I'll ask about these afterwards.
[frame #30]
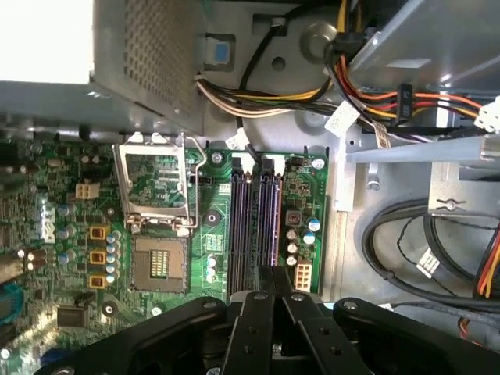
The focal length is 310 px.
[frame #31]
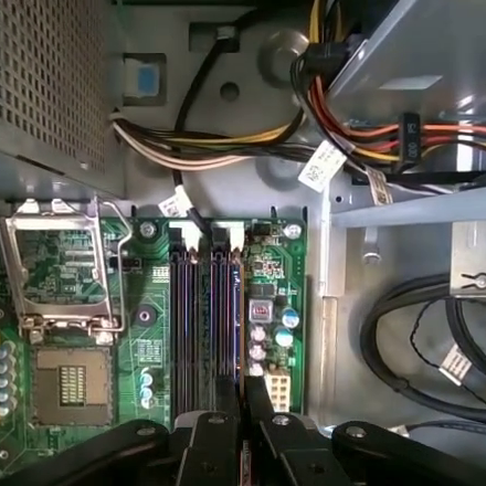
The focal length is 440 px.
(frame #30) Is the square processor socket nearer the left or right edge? Left.
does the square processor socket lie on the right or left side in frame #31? Left.
